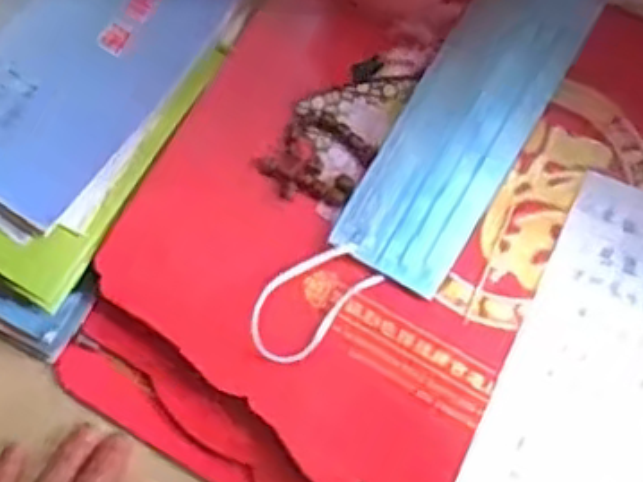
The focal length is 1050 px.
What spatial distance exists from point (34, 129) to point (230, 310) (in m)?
0.133

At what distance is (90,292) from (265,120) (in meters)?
0.124

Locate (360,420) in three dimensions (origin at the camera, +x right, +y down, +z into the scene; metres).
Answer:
(0.018, 0.083, 0.493)

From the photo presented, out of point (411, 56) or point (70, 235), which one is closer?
point (70, 235)

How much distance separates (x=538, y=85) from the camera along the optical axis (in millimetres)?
532

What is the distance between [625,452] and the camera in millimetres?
491

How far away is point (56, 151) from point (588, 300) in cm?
26.3

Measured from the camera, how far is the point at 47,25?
52.3cm

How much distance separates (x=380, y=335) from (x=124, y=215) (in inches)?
5.43

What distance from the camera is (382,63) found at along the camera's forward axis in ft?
1.776

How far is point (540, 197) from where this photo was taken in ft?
1.709

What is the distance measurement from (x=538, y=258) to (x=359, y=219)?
8.7cm

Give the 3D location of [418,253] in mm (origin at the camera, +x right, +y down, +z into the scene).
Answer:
(45, 6, 508)

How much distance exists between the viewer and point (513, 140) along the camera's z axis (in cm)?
52.5

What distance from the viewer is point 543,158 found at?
0.525 m

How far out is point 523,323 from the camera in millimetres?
503

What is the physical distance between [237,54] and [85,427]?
0.204 metres

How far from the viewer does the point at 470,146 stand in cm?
52.2

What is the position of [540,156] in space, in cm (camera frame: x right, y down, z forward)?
(10.5, -4.1, 52.5)
